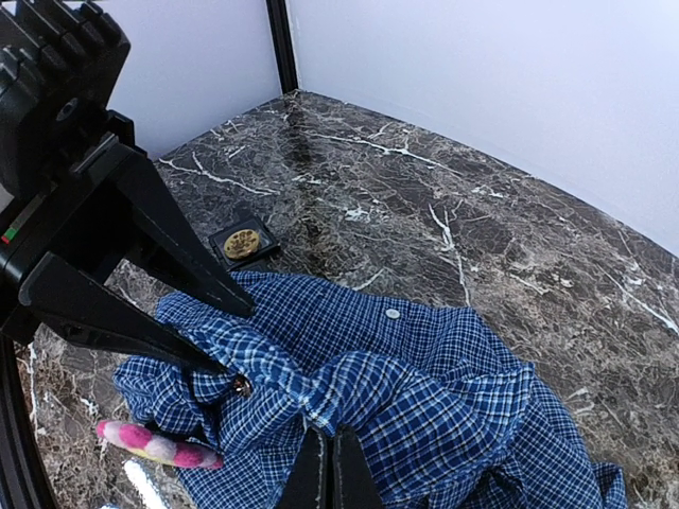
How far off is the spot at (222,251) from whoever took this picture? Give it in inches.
Around 16.2 in.
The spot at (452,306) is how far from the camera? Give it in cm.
I'd say 34.1 cm.
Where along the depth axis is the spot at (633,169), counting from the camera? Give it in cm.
That's 35.0 cm.
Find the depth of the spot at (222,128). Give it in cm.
Depth: 66.1 cm.
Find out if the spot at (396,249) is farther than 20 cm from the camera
Yes.
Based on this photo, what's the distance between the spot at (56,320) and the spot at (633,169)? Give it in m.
Approximately 0.573 m.
